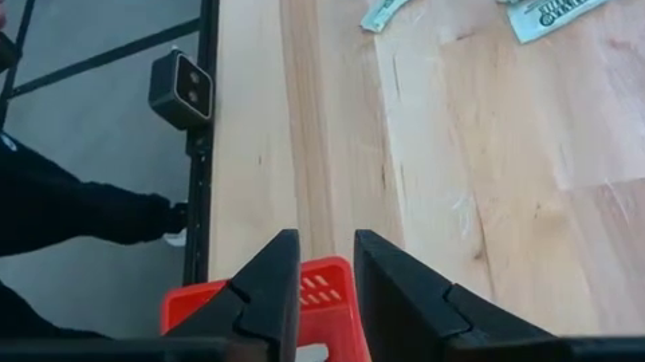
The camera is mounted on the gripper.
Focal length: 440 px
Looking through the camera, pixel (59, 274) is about 137.4 cm away.
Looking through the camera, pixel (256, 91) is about 35.8 cm away.
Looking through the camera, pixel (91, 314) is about 126.9 cm away.
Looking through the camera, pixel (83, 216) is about 90.2 cm away.
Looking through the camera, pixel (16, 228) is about 75.3 cm away.
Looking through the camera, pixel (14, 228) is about 74.7 cm away.
